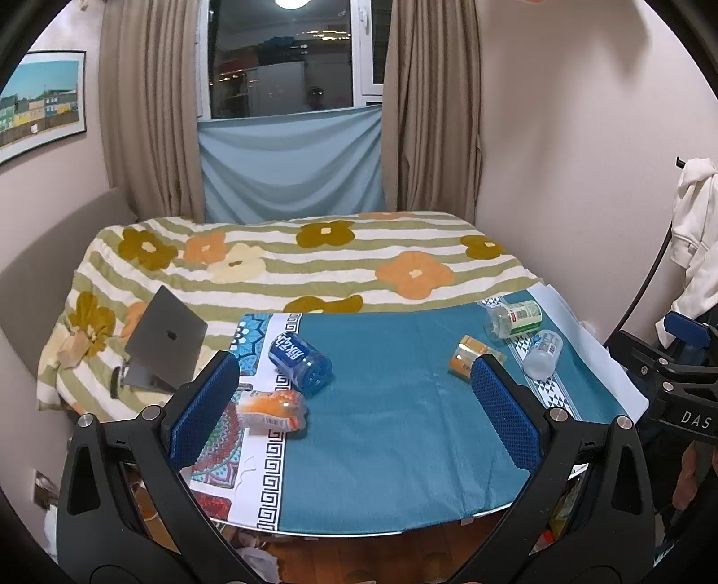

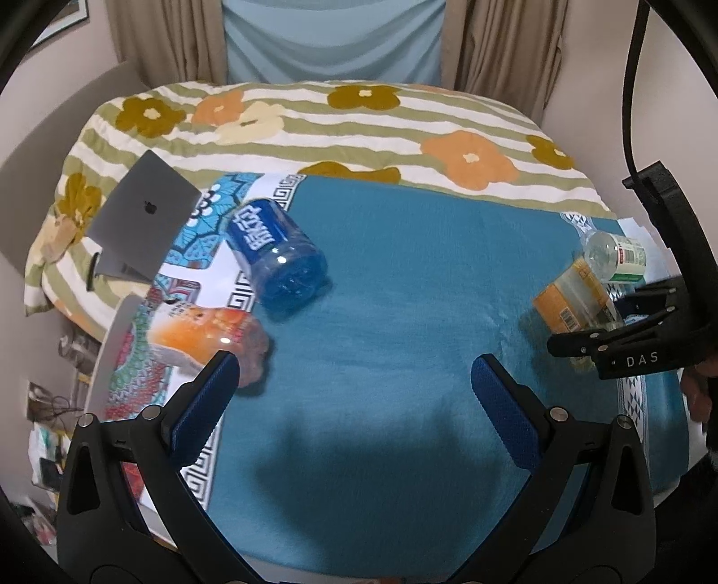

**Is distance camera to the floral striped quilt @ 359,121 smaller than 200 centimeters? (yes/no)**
Yes.

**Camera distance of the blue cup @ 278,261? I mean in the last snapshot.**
About 19.2 centimeters.

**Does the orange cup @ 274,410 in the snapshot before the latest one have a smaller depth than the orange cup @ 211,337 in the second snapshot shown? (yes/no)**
No.

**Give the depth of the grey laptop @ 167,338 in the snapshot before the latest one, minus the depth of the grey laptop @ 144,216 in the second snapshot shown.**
14.1 centimeters.

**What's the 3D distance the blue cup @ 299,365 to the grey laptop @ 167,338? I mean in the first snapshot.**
About 48.4 centimeters.

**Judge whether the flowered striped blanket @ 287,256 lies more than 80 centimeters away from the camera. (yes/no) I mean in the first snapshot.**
Yes.

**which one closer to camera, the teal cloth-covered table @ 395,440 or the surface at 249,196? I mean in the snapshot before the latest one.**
The teal cloth-covered table @ 395,440.

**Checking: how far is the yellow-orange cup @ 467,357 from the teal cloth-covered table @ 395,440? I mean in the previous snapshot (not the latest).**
About 15.8 centimeters.

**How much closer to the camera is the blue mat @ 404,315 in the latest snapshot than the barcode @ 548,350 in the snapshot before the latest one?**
12.2 centimeters.

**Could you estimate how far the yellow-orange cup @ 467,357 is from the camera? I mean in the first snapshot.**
About 37.2 centimeters.

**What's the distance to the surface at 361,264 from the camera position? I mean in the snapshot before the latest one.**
About 101.2 centimeters.

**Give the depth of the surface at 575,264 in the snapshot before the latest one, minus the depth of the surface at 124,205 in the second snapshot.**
39.4 centimeters.

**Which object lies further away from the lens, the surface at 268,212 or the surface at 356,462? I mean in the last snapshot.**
The surface at 268,212.

